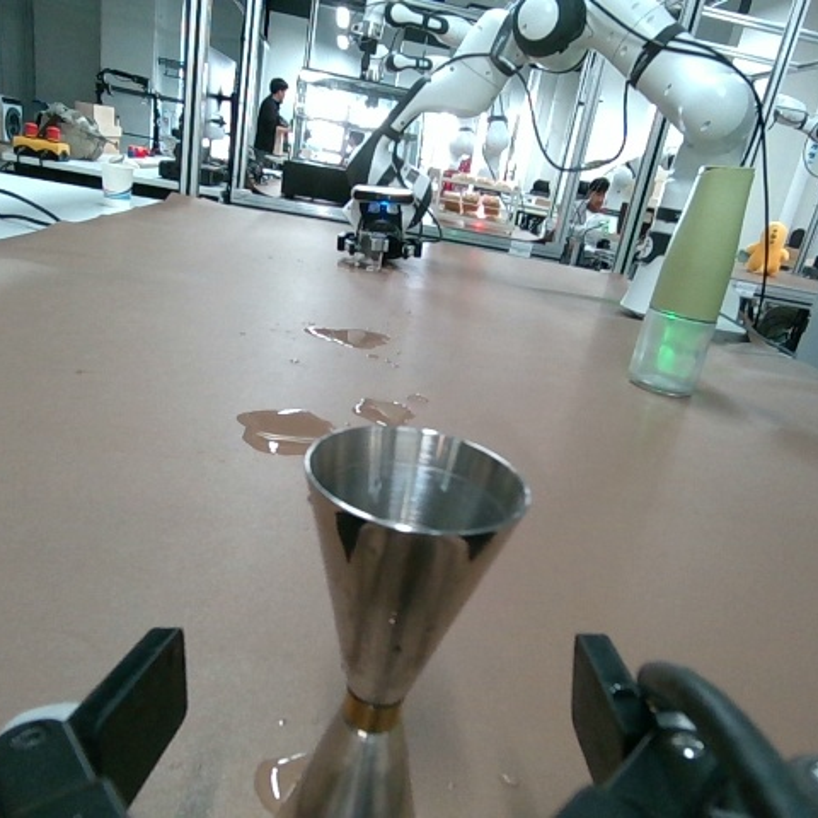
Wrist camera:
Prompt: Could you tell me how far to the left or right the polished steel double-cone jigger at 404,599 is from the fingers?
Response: right 7 millimetres

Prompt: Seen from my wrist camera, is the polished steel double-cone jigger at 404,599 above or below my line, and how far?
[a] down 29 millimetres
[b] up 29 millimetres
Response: b

